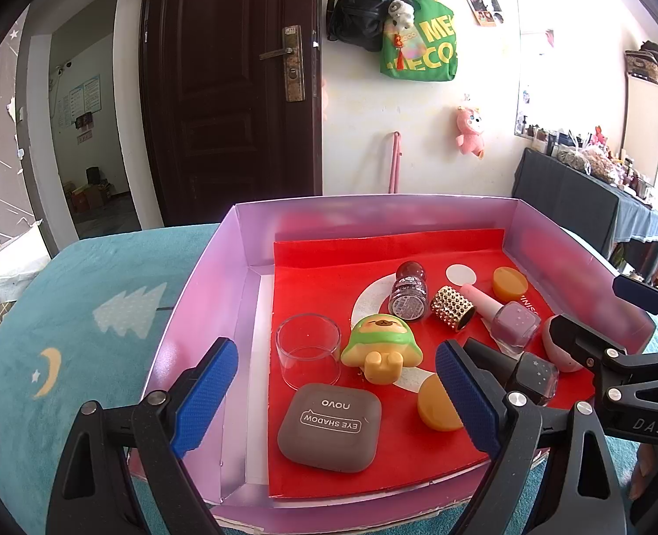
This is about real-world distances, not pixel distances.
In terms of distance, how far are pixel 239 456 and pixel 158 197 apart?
4.244ft

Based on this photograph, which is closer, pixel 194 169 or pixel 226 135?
pixel 226 135

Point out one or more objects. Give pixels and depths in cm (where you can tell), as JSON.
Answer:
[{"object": "grey eye-shadow case", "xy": [330, 421], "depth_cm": 11.5}, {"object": "pink-walled box", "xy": [197, 295], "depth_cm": 14.0}, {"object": "orange disc", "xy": [438, 404], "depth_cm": 12.1}, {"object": "dark nail-polish bottle", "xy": [534, 376], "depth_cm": 12.2}, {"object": "green-and-yellow toy", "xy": [379, 345], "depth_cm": 14.1}, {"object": "clear glass cup", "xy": [307, 350]}]

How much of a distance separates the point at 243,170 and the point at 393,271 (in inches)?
32.23

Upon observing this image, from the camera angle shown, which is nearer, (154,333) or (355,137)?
(154,333)

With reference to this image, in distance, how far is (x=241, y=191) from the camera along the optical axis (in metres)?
0.94

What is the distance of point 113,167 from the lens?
2.54m

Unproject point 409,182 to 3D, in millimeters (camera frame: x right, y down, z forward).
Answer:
(375, -395, 1177)

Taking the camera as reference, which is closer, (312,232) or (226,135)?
(312,232)

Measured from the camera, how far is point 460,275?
23.9 cm

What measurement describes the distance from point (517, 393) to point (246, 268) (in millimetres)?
236

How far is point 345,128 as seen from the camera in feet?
3.39

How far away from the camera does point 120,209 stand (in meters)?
2.61

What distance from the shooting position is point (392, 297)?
194 mm

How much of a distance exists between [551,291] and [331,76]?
3.533 feet

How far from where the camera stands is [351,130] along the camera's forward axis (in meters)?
1.04

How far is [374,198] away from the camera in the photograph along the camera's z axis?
9.16 inches

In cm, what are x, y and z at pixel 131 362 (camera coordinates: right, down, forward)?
(-15.5, 7.4, 16.0)
